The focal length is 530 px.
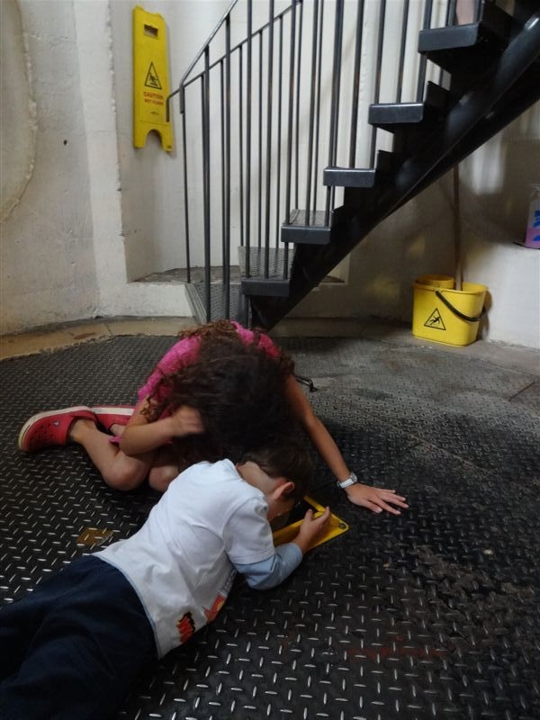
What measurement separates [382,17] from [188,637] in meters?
2.25

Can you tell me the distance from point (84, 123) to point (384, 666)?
3.32 m

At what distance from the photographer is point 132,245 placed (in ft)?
12.1

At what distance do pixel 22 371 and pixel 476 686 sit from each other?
2350mm

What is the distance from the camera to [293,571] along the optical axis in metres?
1.39

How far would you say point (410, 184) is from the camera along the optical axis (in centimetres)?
229

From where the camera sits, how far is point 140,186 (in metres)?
3.77

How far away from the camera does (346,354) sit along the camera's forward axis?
307 cm

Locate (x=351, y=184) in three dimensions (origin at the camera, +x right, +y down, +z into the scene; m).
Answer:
(0.34, -0.73, 2.19)

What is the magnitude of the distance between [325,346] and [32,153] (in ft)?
6.73

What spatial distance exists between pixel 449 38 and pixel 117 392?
1923mm

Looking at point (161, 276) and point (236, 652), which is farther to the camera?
point (161, 276)

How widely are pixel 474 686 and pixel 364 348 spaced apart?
7.24 feet

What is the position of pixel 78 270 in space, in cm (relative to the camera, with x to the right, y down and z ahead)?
(-126, -59, 349)

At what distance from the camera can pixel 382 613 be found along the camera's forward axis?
128 centimetres

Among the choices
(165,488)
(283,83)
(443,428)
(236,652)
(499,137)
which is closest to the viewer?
(236,652)

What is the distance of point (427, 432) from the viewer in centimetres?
214

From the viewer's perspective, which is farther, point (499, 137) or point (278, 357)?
point (499, 137)

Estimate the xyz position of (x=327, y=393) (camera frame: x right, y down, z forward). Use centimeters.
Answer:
(27, 16, 251)

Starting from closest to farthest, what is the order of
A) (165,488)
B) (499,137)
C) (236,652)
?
(236,652) < (165,488) < (499,137)

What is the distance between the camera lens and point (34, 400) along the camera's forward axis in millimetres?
2311

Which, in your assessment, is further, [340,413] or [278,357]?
[340,413]

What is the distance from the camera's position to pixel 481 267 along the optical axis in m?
3.29
